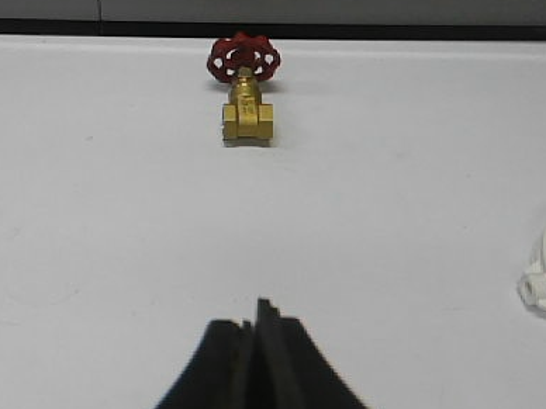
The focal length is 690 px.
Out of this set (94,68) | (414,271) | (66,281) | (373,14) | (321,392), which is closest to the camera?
(321,392)

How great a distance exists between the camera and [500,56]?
565 mm

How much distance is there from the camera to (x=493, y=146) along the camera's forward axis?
0.492 metres

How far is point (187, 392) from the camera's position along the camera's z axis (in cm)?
9.5

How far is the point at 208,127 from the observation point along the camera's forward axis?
0.482 meters

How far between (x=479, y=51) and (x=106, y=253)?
0.347 m

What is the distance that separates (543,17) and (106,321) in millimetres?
430

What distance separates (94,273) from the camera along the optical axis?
392mm

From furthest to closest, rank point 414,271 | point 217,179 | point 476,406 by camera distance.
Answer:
point 217,179 → point 414,271 → point 476,406

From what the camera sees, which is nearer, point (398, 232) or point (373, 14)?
point (398, 232)

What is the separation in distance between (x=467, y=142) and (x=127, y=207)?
242 mm

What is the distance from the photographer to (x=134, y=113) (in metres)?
0.486

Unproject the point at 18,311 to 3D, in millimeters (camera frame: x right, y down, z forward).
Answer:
(-137, 58, 370)

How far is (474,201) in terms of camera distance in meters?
0.455

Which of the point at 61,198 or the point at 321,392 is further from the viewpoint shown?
the point at 61,198

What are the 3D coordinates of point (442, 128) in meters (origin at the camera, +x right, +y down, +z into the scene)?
(0.122, -0.055, 0.501)

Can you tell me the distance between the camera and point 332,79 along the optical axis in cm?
52.9

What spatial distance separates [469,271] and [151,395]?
0.653 ft

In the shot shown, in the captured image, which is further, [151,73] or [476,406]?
[151,73]

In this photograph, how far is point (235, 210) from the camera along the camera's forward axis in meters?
0.433

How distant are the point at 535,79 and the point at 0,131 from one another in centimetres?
40.0

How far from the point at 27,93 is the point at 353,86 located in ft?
0.786

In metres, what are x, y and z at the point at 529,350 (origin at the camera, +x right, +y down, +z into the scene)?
(0.140, 0.080, 0.383)
